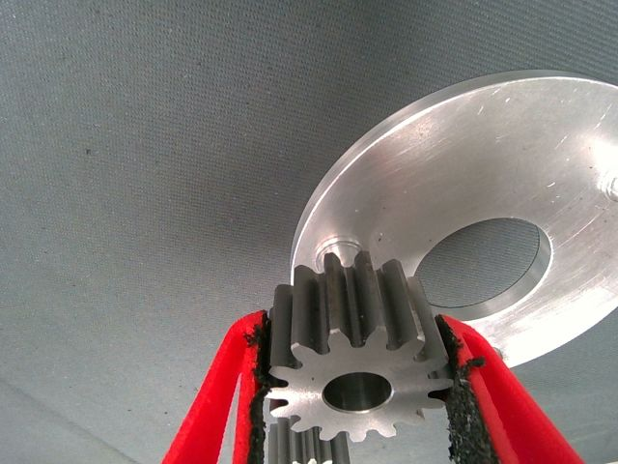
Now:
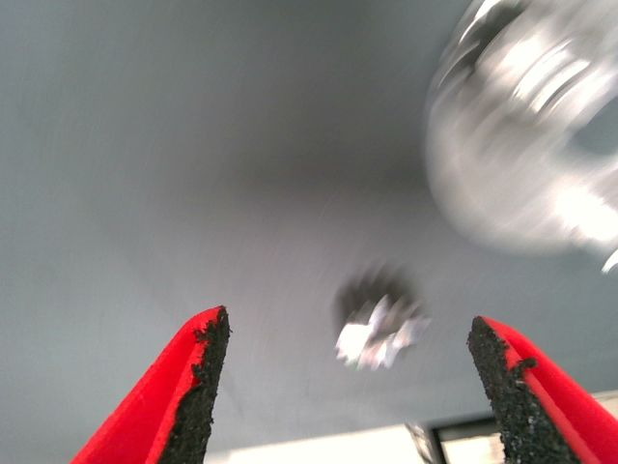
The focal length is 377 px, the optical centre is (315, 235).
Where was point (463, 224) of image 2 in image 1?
hidden
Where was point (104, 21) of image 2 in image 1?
out of view
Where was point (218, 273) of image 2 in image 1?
[146, 422]
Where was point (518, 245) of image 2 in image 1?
hidden
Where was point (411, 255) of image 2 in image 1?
hidden
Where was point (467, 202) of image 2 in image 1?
hidden
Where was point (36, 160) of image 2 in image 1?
out of view
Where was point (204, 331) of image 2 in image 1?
on the gripper
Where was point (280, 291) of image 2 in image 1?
hidden
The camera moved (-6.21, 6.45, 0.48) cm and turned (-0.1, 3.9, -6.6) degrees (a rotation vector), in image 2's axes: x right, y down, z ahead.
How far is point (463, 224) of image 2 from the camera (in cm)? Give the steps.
Same point in image 1: hidden, so can't triangulate
Estimated depth: about 16.6 cm
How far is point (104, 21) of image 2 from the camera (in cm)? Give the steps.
Same point in image 1: out of view, so can't triangulate
Estimated depth: about 11.0 cm
